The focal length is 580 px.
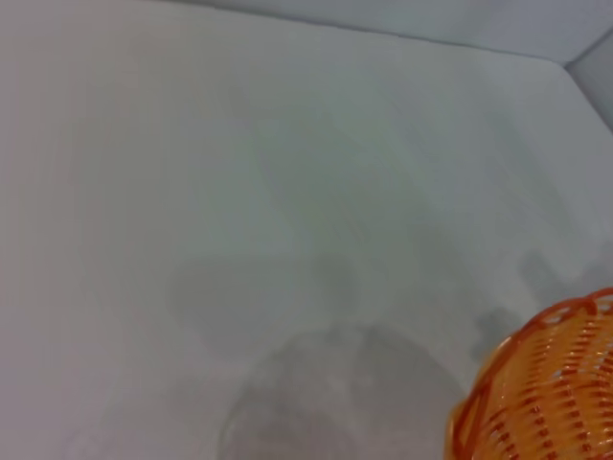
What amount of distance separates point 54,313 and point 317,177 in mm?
190

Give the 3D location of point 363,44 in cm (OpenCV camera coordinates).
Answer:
(5.3, -15.9, 49.4)

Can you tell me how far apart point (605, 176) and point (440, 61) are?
0.875 feet

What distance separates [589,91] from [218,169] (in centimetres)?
65.7

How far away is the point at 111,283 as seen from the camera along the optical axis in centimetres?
26.0

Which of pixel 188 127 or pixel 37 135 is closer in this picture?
pixel 37 135

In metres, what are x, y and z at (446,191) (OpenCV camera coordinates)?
(0.116, -0.033, 0.462)

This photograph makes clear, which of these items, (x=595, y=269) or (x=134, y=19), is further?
(x=595, y=269)

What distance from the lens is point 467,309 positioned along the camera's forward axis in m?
0.405

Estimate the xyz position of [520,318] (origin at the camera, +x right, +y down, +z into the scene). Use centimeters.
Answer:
(16.4, 6.4, 43.8)

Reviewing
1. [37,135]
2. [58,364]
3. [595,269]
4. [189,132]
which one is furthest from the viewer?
[595,269]

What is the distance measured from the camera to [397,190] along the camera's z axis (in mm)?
423

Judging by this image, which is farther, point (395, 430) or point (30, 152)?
point (395, 430)

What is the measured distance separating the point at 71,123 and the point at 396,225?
0.712 feet

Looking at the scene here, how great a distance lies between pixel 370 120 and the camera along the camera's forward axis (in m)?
0.445

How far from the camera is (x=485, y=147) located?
536 mm

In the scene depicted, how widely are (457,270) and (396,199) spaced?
0.067m

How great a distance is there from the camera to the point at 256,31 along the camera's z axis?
1.357 feet

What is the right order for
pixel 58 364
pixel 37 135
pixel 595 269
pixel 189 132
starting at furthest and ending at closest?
pixel 595 269 > pixel 189 132 > pixel 37 135 > pixel 58 364

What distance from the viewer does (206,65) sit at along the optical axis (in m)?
0.366

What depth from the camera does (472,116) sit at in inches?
21.69

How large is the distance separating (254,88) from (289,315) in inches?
6.24

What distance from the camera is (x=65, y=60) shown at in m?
0.304
